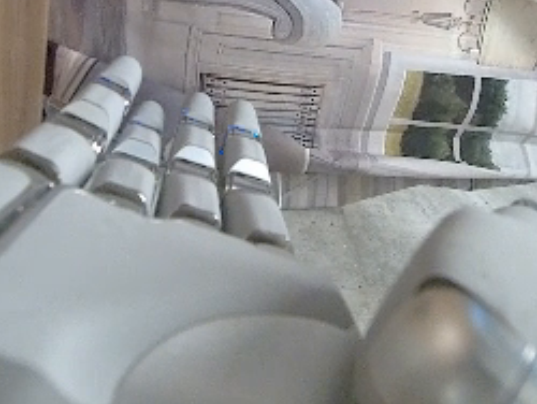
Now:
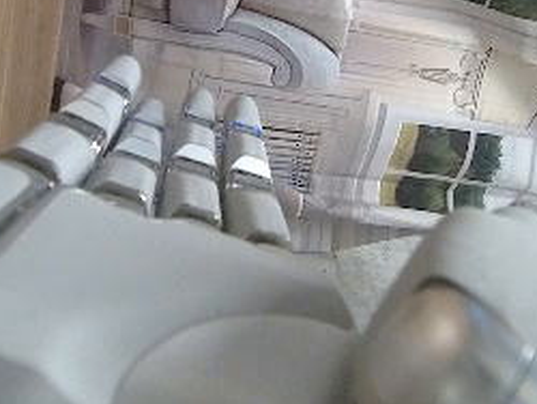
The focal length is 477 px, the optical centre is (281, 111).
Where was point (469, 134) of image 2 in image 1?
[474, 79]
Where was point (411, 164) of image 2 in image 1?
[416, 113]
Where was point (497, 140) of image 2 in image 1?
[502, 84]
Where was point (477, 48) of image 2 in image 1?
out of view
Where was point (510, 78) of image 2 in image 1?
[515, 19]
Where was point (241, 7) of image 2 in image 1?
out of view
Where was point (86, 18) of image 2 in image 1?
out of view
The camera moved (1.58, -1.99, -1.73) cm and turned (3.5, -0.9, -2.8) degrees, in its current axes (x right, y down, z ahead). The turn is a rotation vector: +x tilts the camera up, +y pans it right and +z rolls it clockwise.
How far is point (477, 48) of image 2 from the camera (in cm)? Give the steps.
In image 1: out of view, so can't triangulate
Depth ≈ 75.4 cm
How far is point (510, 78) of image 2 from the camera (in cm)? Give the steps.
In image 1: (515, 19)
Lens distortion: small, but non-square pixels can throw off triangulation
Depth ≈ 76.7 cm
